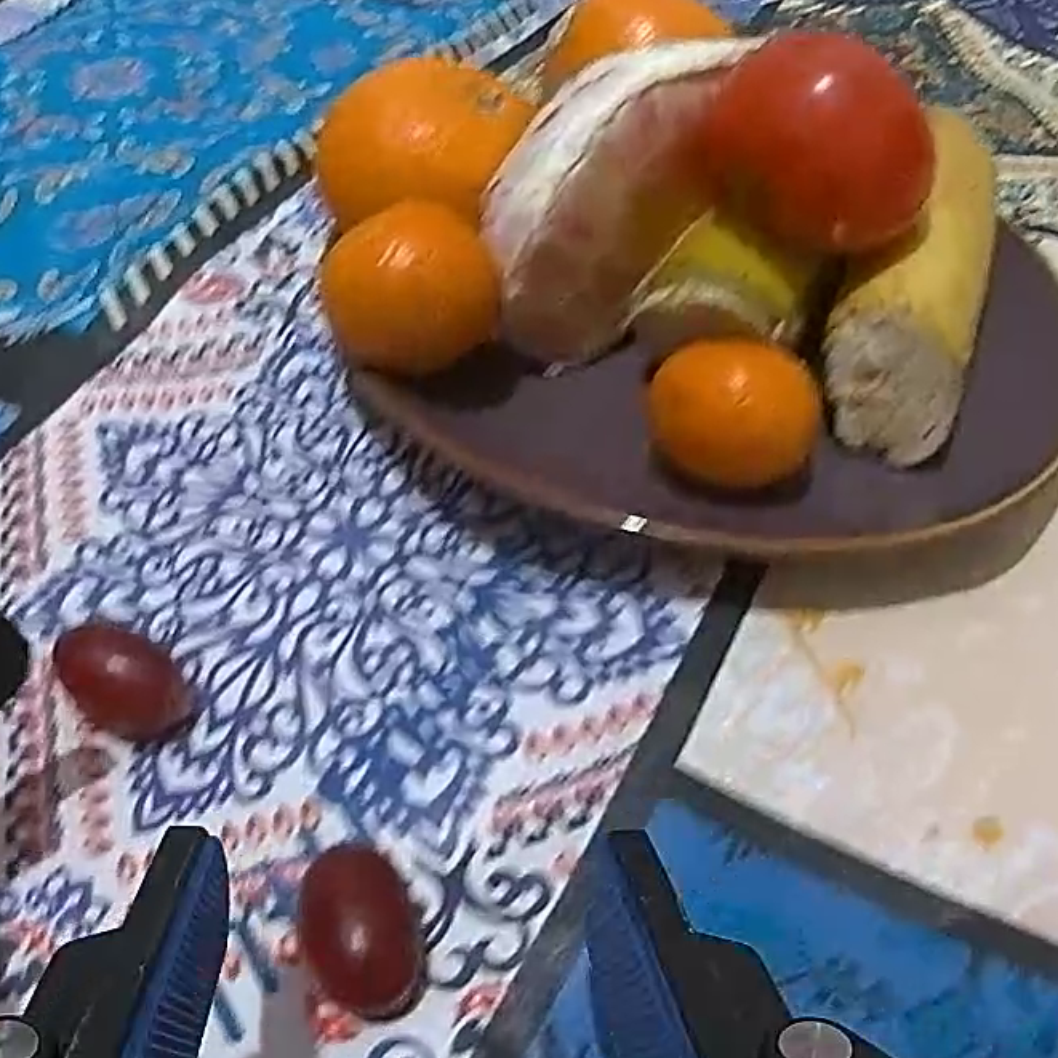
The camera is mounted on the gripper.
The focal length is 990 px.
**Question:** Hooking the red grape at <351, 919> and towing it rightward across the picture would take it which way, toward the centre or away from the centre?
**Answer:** toward the centre

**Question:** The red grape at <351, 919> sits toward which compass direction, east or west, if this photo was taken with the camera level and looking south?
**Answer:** east

